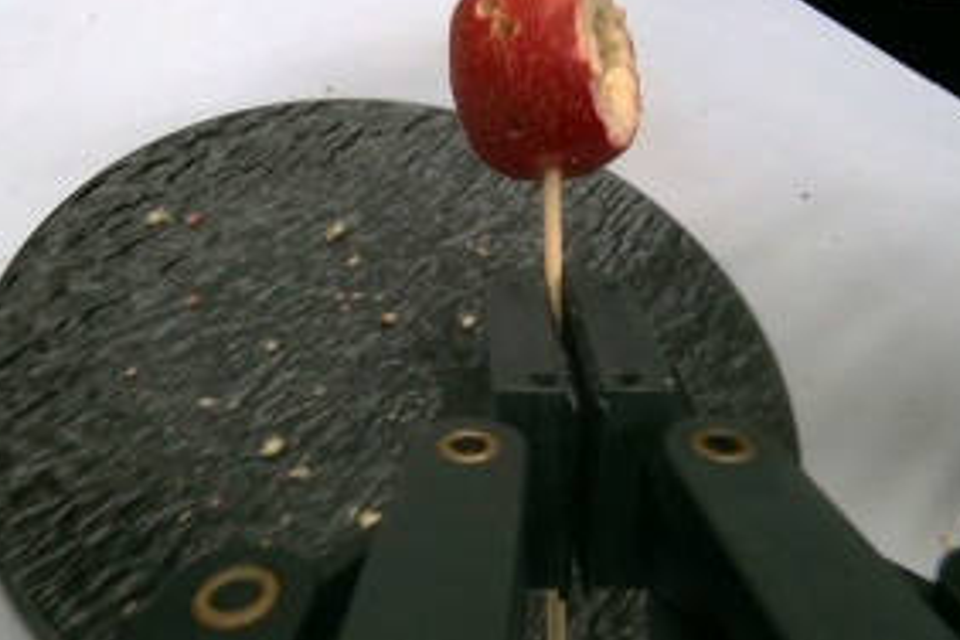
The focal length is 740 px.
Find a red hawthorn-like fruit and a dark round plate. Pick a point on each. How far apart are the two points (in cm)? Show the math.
Red hawthorn-like fruit: pixel (542, 59), depth ≈ 8.3 cm
Dark round plate: pixel (233, 311), depth ≈ 20.0 cm
Difference in the image plane ≈ 8.0 cm
Depth difference = 20.0 - 8.3 = 11.7 cm
Straight-line distance = sqrt(difference in the image plane^2 + depth difference^2) = sqrt(8.0^2 + 11.7^2) = 14.2 cm
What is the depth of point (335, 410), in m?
0.189
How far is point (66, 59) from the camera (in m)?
0.274
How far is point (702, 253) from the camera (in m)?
0.242
